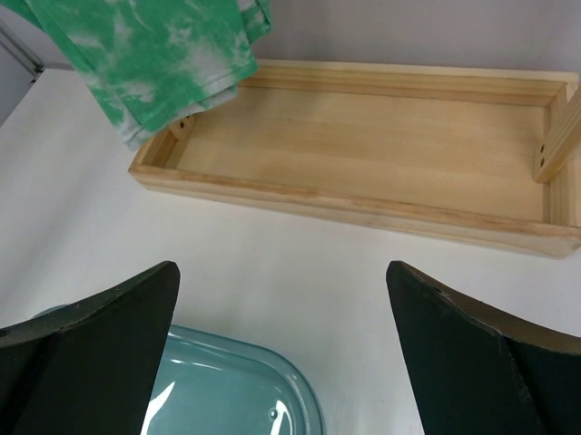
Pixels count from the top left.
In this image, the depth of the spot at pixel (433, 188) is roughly 0.461 meters.
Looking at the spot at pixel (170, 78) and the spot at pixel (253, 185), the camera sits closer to the spot at pixel (170, 78).
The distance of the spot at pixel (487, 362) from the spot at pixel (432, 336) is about 0.029 meters.
